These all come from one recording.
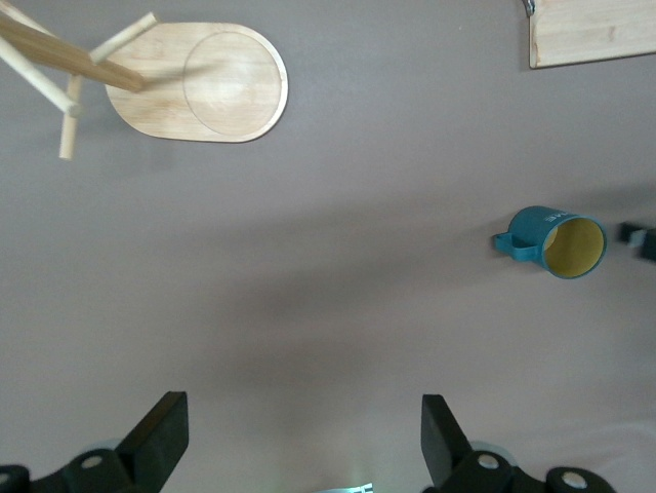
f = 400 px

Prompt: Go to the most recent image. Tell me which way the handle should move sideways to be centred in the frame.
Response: left

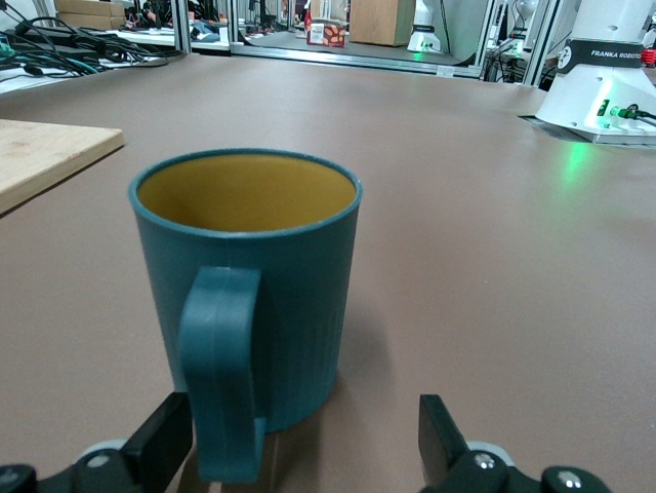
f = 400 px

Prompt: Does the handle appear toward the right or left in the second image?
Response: left

